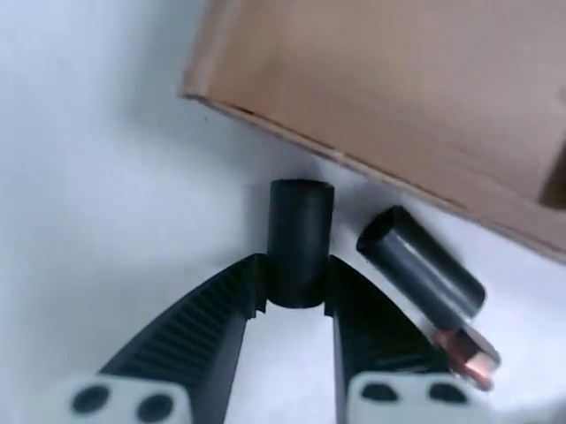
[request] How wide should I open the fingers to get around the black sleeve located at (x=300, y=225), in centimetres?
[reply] 1.7 centimetres
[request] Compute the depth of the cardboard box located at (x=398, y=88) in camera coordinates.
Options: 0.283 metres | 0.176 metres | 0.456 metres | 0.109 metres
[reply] 0.109 metres
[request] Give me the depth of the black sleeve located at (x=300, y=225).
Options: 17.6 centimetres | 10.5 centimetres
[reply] 10.5 centimetres
